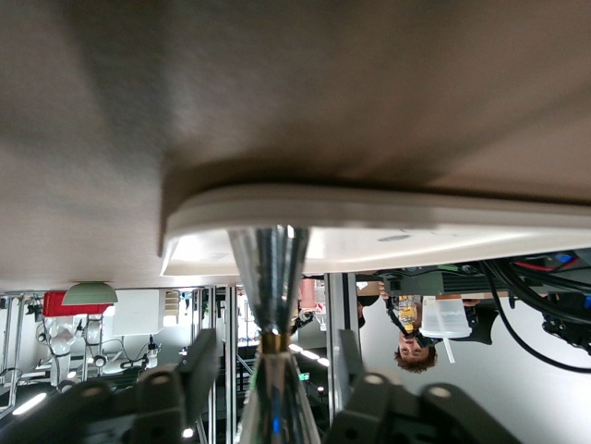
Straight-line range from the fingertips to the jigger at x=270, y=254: 0.059 m.
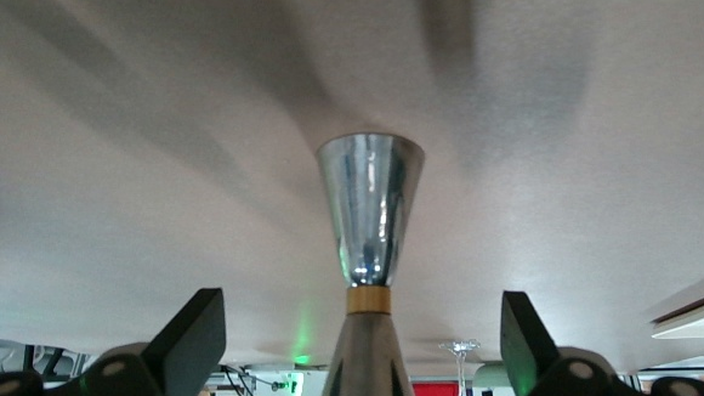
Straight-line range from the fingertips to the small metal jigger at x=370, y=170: 0.052 m.
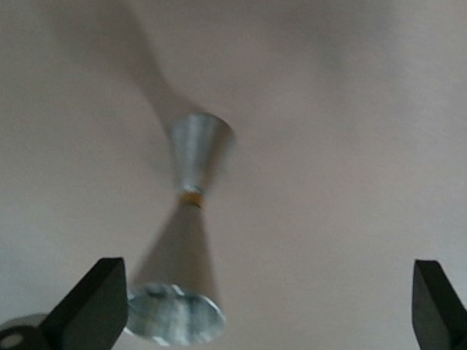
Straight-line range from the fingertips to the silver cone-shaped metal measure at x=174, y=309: 0.079 m.
